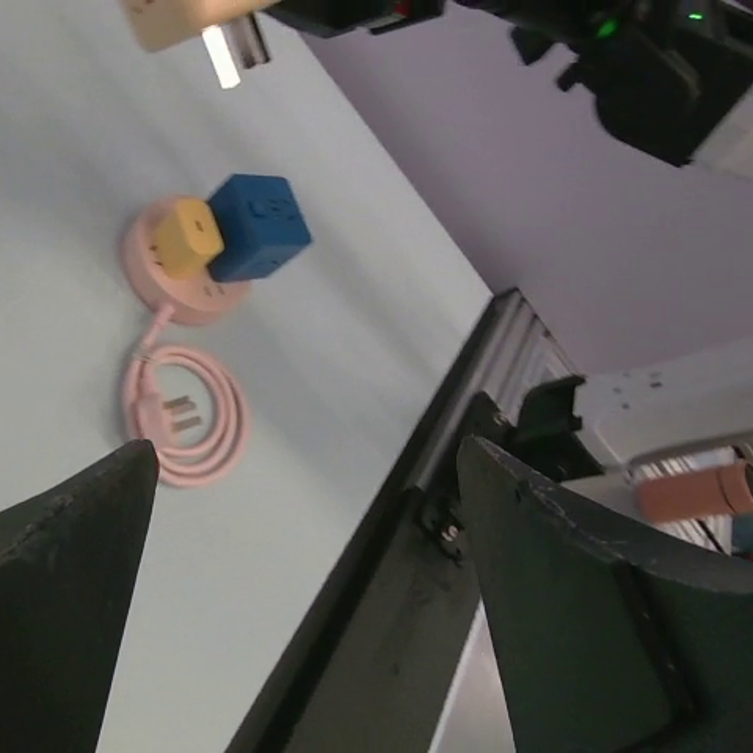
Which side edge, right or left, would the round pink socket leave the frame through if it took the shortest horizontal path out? left
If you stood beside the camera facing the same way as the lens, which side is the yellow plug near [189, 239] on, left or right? left
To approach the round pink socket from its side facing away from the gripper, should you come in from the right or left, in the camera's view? left
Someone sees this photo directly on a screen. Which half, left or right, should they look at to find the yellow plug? left
